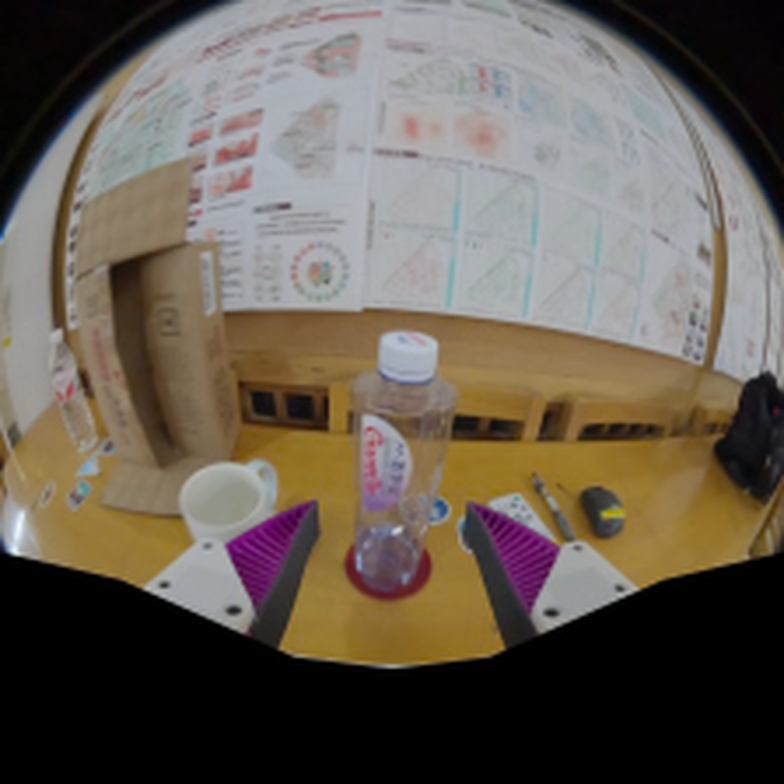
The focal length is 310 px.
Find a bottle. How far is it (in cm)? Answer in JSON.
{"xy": [404, 414], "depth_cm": 15.2}
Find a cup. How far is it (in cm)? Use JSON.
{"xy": [222, 502], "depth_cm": 25.4}
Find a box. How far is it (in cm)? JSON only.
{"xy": [148, 299], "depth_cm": 27.7}
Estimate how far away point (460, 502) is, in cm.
36.7
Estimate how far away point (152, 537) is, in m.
0.243
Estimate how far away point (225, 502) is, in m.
0.257
